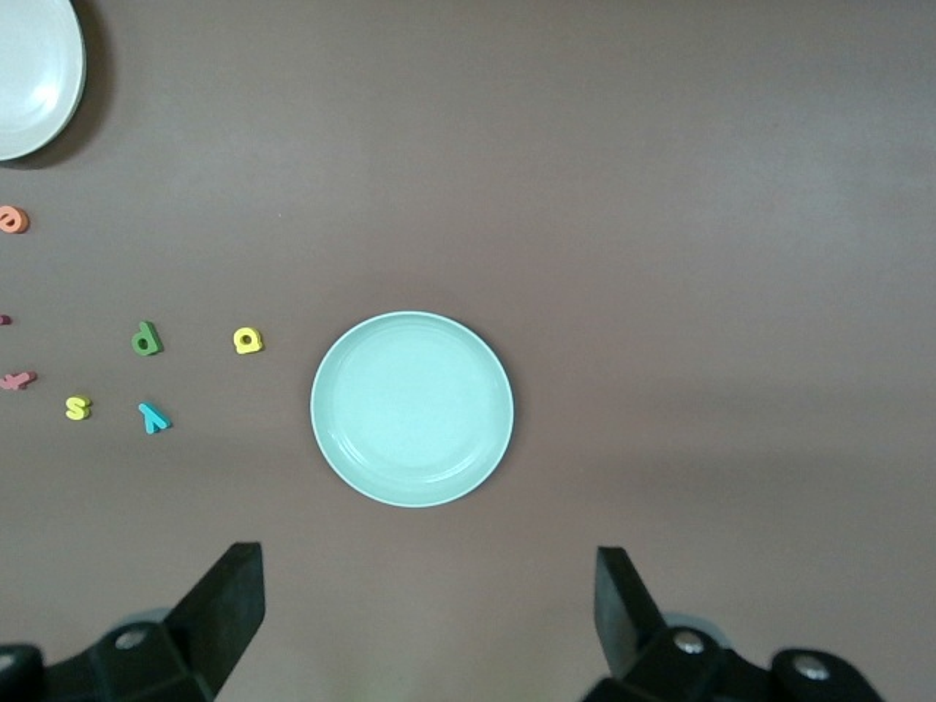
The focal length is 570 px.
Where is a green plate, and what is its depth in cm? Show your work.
Location: (413, 411)
Opposite edges: (310, 409), (514, 409)
Size in the image = 514 − 310 = 204 px
Physical size ≈ 20.0 cm
Depth = focal length × physical size ÷ size in the image = 570 × 20.0 ÷ 204 = 55.9 cm
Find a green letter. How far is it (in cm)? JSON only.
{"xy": [144, 341], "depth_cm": 57.4}
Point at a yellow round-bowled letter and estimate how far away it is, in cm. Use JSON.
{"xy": [249, 341], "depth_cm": 57.2}
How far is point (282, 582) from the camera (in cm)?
62.0
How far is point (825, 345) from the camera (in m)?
0.551
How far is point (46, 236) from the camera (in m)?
0.561
